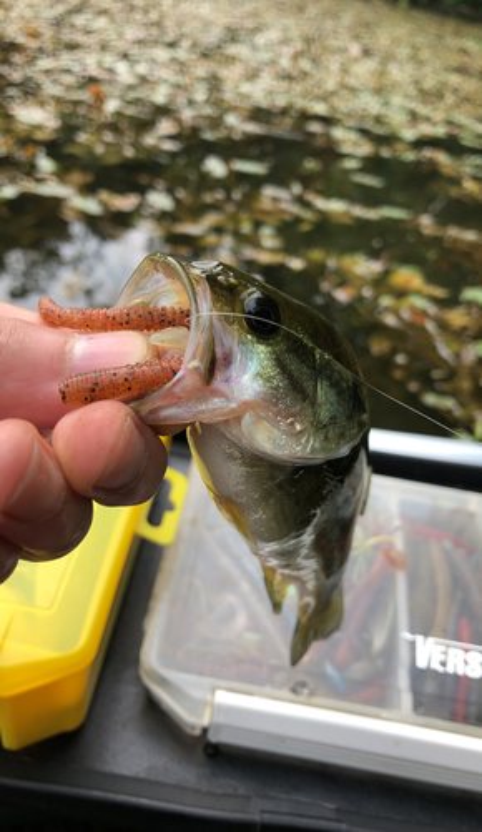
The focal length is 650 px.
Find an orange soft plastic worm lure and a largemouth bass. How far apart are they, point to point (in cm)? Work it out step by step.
Orange soft plastic worm lure: at (120, 373), depth: about 11.8 cm
Largemouth bass: at (250, 415), depth: about 13.2 cm
Gap across the image: about 2.5 cm
Depth gap = 13.2 - 11.8 = 1.4 cm
Total distance = sqrt(gap across the image^2 + depth gap^2) = sqrt(2.5^2 + 1.4^2) = 2.9 cm
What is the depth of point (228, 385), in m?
0.126
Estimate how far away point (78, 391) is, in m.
0.120
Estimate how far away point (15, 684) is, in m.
0.174
